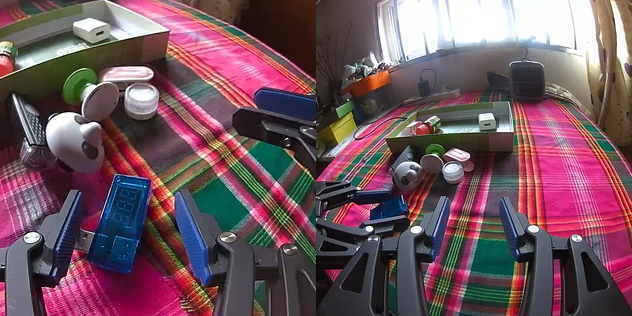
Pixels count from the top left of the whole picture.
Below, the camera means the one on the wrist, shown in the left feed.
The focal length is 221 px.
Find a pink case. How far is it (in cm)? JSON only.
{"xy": [126, 73], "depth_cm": 17.9}
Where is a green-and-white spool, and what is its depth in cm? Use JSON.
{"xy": [89, 93], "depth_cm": 14.7}
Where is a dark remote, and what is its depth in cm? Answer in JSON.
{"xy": [30, 127], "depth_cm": 13.1}
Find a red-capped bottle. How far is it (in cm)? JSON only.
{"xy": [1, 63], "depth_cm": 17.8}
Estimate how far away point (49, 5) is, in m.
0.411
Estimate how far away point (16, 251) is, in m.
0.065
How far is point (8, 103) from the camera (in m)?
0.152
